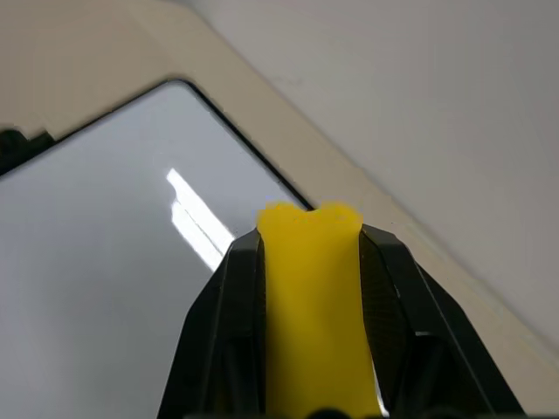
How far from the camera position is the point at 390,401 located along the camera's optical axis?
68 millimetres

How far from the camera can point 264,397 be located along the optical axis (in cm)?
6.8

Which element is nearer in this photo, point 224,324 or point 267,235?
point 224,324

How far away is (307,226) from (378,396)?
1.78 inches

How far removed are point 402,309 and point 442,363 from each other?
0.011 meters

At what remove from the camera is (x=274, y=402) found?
7.7 cm

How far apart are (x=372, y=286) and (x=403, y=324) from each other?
0.054 feet

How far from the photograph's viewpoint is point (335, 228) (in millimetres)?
97

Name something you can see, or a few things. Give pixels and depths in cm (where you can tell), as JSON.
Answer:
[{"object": "eraser", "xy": [313, 305], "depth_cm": 8.7}, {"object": "whiteboard", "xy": [96, 288]}]

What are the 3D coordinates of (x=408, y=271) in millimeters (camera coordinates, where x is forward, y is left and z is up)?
(72, -28, -13)

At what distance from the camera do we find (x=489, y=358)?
0.061 metres

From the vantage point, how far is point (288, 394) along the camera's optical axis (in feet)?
0.257

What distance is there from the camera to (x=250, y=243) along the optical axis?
0.088 metres

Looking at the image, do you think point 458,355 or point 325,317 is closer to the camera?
point 458,355

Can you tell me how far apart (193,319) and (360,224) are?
0.054 metres

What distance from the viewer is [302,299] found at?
87 millimetres

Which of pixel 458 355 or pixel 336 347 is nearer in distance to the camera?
pixel 458 355

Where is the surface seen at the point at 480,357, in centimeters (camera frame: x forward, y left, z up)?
(6.0, -3.6, -2.6)
